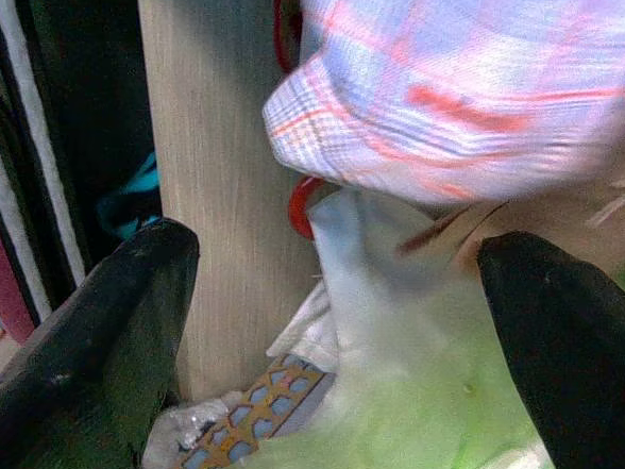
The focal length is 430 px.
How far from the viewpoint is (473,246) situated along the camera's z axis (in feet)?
0.402

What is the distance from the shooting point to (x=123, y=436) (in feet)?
0.219

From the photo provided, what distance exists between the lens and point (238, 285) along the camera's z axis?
1.798 ft

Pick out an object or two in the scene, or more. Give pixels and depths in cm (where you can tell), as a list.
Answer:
- wooden partition (217, 187): 46.0 cm
- plaid garment (467, 91)

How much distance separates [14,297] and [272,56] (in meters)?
0.329

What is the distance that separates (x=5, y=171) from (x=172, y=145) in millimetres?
139

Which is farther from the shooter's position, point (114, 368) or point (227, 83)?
point (227, 83)

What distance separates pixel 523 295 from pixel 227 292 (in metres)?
0.484

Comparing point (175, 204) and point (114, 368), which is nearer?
point (114, 368)

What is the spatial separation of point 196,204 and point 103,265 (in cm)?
39.4

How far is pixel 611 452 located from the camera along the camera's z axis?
0.214 ft

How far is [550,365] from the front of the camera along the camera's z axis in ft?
0.254

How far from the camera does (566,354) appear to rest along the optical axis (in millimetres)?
73

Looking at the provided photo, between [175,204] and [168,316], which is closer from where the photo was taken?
[168,316]

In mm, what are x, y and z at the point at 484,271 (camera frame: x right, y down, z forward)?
(41, 9, 103)

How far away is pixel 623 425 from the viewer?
0.205 feet

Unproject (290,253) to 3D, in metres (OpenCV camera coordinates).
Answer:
(-0.030, 0.025, 0.581)

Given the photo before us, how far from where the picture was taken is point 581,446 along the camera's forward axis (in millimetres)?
70
